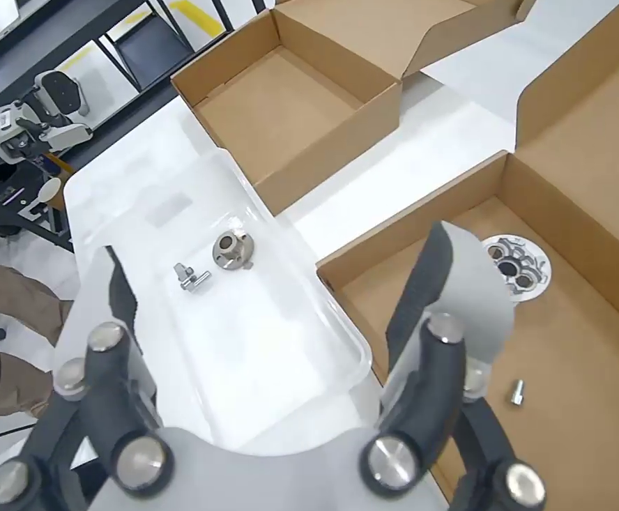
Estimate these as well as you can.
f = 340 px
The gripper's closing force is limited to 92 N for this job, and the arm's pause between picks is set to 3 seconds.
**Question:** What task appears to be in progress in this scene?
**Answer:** A robotic gripper appears to be sorting small metal parts between containers.

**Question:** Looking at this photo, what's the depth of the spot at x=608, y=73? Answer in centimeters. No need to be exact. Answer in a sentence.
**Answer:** It's roughly 28 centimeters from the lens.

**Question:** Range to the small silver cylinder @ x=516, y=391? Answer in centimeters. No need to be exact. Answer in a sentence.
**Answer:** It's roughly 30 centimeters from the lens.

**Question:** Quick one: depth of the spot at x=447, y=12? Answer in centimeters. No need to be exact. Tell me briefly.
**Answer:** Looks like 46 centimeters.

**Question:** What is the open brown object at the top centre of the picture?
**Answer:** Box

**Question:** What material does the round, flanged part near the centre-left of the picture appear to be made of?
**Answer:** Grey metal

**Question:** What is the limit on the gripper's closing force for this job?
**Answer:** 92 N

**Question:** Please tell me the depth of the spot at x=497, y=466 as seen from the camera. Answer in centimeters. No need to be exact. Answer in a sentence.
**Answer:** The spot at x=497, y=466 sits about 8 centimeters away.

